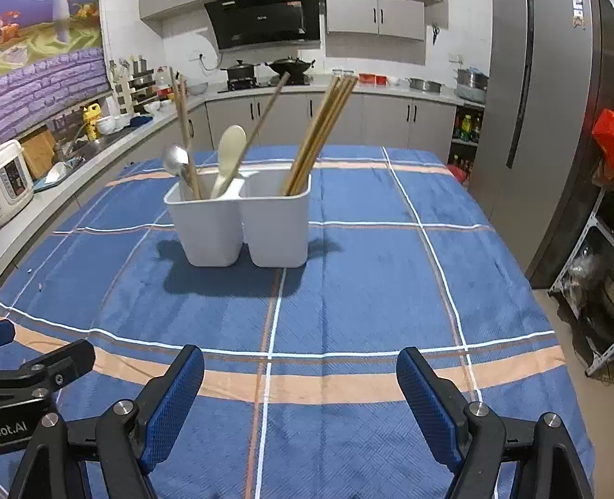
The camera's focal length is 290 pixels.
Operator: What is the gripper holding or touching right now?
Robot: The gripper is open and isn't holding anything.
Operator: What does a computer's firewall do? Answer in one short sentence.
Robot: It monitors network traffic and blocks connections that its rules don't allow.
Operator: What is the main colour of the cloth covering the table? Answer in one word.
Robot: Blue
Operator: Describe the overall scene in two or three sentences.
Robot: This is a kitchen with a cloth-covered table in the middle, and a white holder with spoons and sticks stands on it. Behind the table, a counter with cabinets runs along the walls, with pots on the stove under a dark range hood. A tall grey refrigerator stands on the right, and black gripper fingers reach in from the bottom of the view.
Operator: Say the depth of the metal spoon near (176, 161).
Robot: 31.0 cm
Operator: Could you estimate how far the white two-compartment utensil holder near (237, 224) is from the camera?
Robot: 29.0 cm
